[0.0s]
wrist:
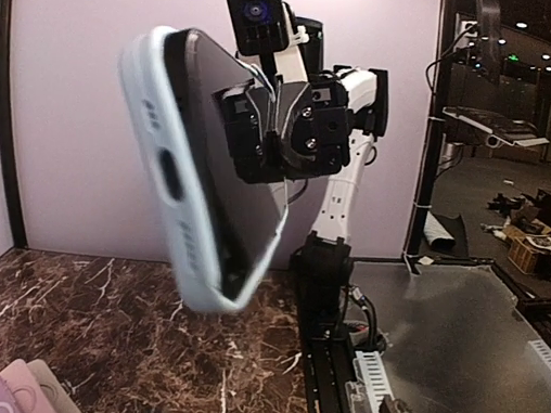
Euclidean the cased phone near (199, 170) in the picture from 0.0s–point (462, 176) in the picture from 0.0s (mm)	5263
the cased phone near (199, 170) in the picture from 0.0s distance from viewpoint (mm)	78
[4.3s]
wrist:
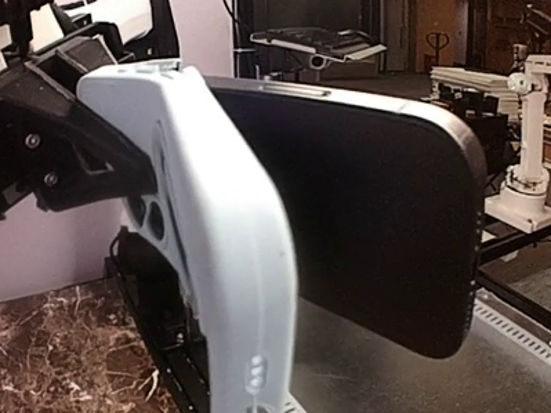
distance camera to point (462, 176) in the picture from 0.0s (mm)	4651
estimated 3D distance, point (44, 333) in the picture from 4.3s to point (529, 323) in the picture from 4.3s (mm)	735
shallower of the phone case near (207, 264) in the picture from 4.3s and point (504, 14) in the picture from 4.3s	phone case near (207, 264) in the picture from 4.3s
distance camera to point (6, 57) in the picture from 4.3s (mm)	188
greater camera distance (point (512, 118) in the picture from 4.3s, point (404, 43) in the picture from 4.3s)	point (404, 43) in the picture from 4.3s
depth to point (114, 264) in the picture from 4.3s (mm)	818
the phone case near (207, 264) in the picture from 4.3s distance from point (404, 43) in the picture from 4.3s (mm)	5420
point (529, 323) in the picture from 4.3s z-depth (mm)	652
